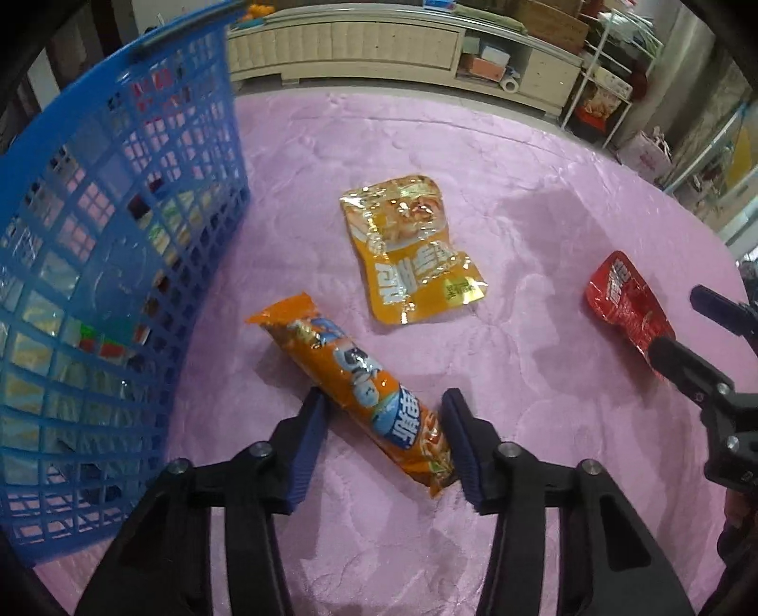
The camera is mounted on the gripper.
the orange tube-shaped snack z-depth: 99 mm
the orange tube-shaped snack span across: 21 mm
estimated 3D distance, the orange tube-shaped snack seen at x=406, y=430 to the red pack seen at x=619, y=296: 170 mm
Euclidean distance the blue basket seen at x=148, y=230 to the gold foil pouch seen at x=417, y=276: 124 mm
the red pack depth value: 149 mm
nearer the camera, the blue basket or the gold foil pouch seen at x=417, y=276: the blue basket
